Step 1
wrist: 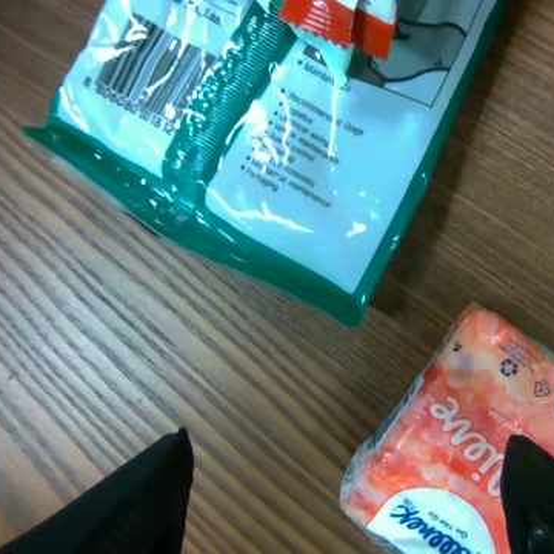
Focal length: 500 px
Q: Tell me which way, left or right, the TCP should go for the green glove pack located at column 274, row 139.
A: Left
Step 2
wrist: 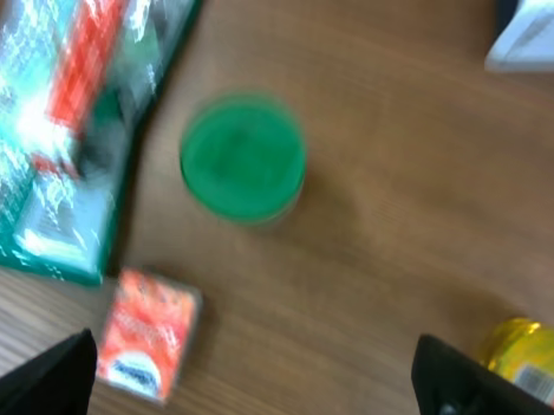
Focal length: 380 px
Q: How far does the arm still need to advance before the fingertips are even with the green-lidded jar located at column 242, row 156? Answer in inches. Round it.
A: 5 inches
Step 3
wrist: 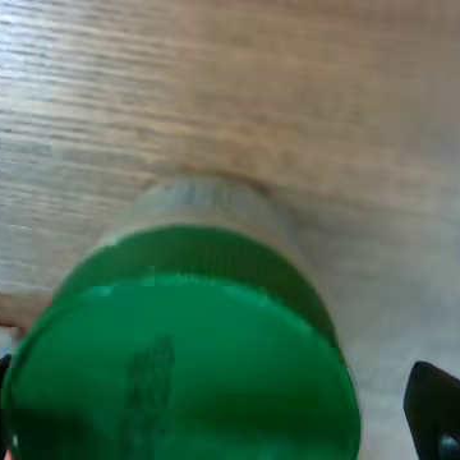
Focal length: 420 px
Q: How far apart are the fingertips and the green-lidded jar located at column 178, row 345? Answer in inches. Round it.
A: 1 inch
